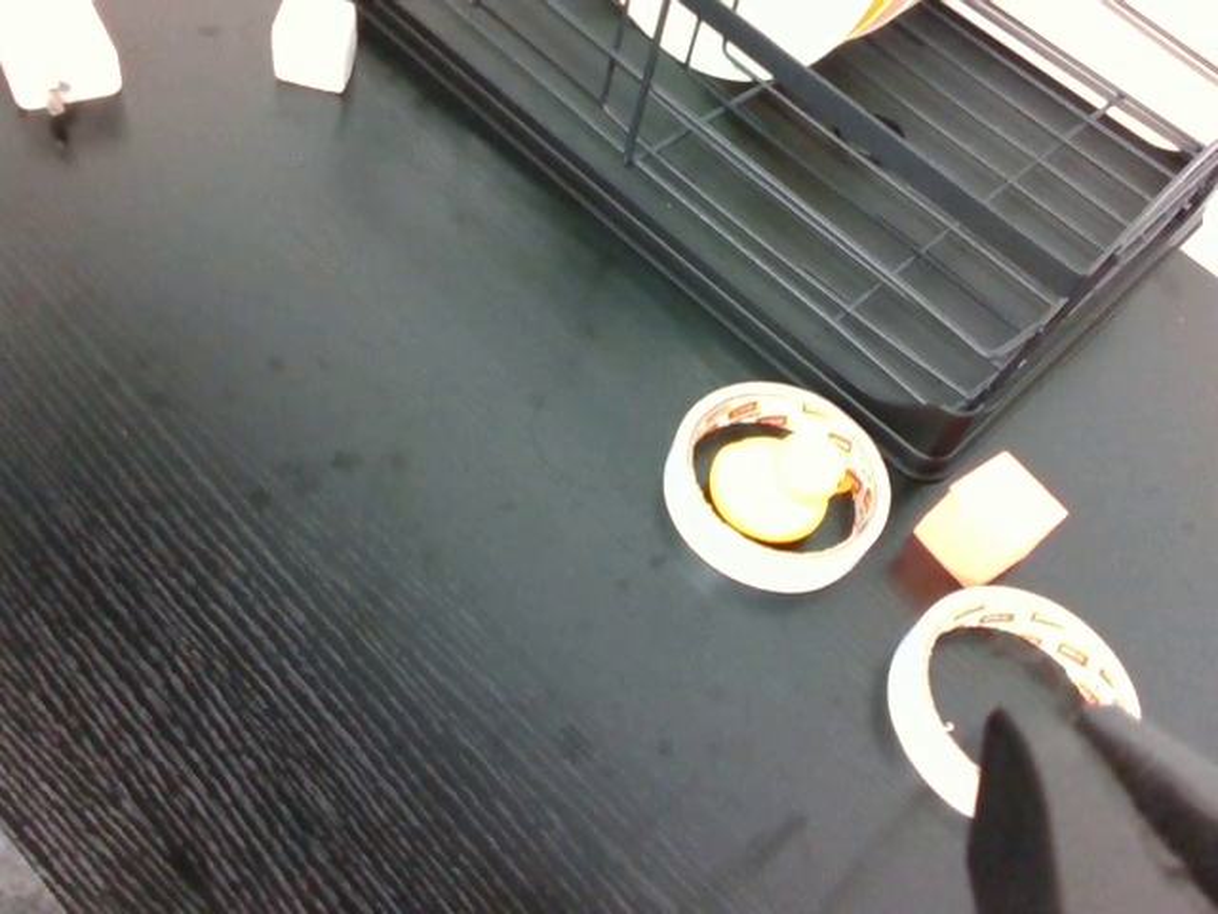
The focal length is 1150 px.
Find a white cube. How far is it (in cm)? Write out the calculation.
Location: (314, 29)
Opposite edges: (273, 46), (354, 46)
Span in the image = 354 - 273 = 81 px
Actual span ≈ 3.9 cm
Distance from the camera = focal length × actual span / span in the image = 1150 × 3.9 / 81 = 55.4 cm
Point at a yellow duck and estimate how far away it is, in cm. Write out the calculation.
Location: (775, 486)
Opposite edges: (774, 439), (787, 543)
Span in the image = √((787 - 774)² + (543 - 439)²) = 105 px
Actual span ≈ 4.4 cm
Distance from the camera = focal length × actual span / span in the image = 1150 × 4.4 / 105 = 48.2 cm
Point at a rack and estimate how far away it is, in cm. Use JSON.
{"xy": [906, 214], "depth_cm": 60.2}
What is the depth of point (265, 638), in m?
0.42
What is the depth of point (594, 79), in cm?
59.5
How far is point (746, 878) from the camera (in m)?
0.41
